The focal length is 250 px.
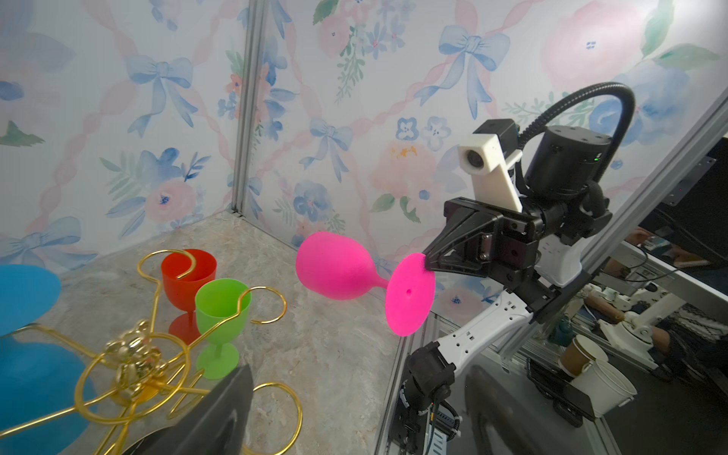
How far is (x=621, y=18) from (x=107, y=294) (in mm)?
1110

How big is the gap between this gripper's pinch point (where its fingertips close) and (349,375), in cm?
52.9

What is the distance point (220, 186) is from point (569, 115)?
3.157 feet

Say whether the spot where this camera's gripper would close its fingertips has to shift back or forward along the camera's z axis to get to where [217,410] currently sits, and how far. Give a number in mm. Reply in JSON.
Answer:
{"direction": "back", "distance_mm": 23}

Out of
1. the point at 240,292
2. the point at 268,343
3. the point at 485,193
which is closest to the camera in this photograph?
the point at 485,193

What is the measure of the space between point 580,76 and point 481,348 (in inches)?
21.38

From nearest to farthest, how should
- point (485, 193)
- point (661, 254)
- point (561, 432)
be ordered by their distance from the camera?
point (485, 193) → point (561, 432) → point (661, 254)

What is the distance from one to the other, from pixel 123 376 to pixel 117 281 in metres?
0.52

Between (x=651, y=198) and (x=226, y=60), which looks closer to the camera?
(x=651, y=198)

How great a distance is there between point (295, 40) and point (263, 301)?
0.65 m

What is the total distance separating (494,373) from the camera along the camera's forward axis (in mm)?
696

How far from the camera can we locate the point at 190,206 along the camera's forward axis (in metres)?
0.77

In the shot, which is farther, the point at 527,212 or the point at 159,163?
the point at 159,163

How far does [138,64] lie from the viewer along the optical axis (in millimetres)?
519

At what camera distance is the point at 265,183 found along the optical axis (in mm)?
883

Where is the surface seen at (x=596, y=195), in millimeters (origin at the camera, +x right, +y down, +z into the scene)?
(265, -39, 283)

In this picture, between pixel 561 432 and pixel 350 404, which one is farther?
pixel 561 432

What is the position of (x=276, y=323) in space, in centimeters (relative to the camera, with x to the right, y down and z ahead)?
(-19.4, 20.4, 60.3)

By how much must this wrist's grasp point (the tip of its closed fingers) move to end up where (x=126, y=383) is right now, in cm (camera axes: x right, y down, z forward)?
(-16.5, 5.0, 8.6)

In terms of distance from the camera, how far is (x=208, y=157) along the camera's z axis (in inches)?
30.02

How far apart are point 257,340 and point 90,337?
0.28 m

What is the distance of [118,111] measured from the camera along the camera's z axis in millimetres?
521

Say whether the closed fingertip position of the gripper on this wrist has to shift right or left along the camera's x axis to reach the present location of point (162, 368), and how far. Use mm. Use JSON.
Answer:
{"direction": "left", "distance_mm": 158}

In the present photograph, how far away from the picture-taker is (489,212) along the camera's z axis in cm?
25.9

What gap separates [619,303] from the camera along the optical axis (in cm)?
98.0

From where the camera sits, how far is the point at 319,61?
0.69 metres

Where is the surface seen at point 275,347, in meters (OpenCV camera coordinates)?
(-0.182, 0.236, 0.558)
